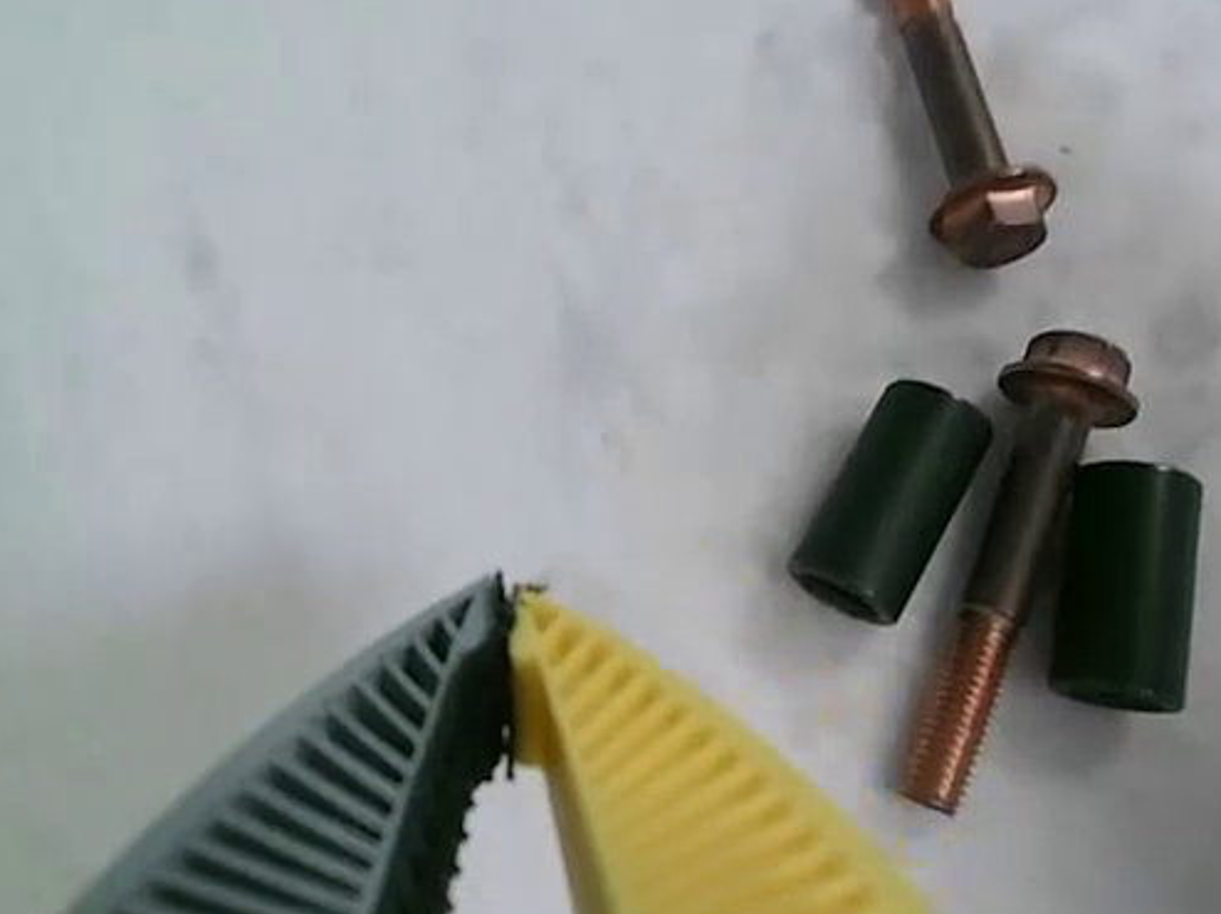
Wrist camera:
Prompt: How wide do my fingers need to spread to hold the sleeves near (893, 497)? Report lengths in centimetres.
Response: 1.7 centimetres.

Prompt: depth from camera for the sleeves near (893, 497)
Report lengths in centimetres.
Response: 16.4 centimetres.

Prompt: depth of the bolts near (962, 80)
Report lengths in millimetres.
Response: 193 millimetres.

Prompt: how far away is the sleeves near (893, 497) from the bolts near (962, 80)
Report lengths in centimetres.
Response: 7.9 centimetres.

